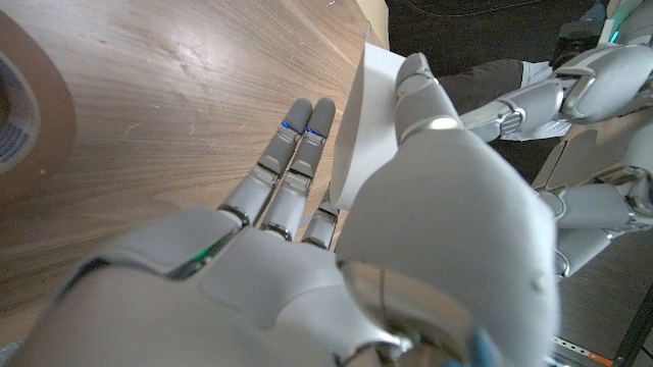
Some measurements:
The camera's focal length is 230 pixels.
- Based on this photo, what's the distance between the spot at (201, 15) and the spot at (386, 84) in centimetres? Number only.
= 22.7
- quick check: the spot at (351, 63) or the spot at (386, 84) closer to cam?
= spot at (386, 84)
- Looking at this photo, what's the depth of the spot at (265, 117) in centimetres? Number only.
= 34.3
- The spot at (214, 40) — depth in centimetres? Number only.
= 24.9
